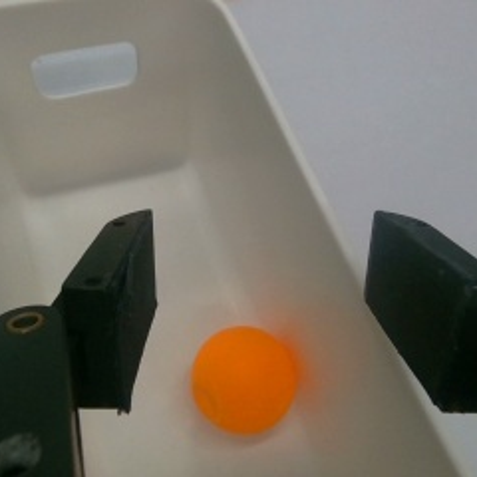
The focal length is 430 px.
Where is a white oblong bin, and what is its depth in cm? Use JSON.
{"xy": [96, 169], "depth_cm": 21.3}
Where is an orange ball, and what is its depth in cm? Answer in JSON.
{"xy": [245, 380], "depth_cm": 17.5}
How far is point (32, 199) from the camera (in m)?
0.208
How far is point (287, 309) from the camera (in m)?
0.167
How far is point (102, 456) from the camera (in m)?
0.175
